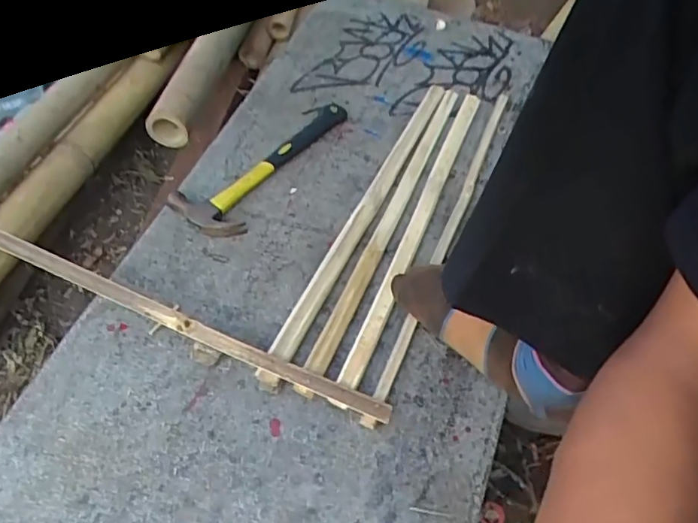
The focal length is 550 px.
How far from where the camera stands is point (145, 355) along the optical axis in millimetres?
566

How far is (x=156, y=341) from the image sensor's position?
575 mm

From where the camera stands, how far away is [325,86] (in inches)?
32.94

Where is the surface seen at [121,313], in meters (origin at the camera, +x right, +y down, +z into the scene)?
(-0.245, 0.056, 0.583)

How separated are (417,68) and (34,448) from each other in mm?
714

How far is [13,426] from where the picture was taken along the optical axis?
1.687ft

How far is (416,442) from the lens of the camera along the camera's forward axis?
0.544 metres

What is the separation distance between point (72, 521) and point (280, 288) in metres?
0.297

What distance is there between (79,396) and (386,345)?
31.5 cm

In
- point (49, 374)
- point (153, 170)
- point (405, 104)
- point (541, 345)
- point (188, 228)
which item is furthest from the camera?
point (153, 170)

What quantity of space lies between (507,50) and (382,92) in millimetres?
211

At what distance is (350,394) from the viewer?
538 mm

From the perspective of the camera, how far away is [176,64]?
3.288ft

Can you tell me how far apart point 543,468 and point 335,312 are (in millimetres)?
442

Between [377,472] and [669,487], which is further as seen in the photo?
[377,472]

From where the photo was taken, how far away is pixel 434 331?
0.590 meters

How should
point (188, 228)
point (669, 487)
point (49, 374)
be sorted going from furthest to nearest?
1. point (188, 228)
2. point (49, 374)
3. point (669, 487)

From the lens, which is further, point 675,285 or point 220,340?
point 220,340

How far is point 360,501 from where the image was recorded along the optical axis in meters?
0.508

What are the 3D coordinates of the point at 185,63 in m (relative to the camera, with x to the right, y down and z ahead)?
(-0.287, -0.347, 0.953)

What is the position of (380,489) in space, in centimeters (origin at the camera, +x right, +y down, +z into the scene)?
(2.9, 21.3, 51.6)

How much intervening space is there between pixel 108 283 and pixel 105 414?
0.130 metres
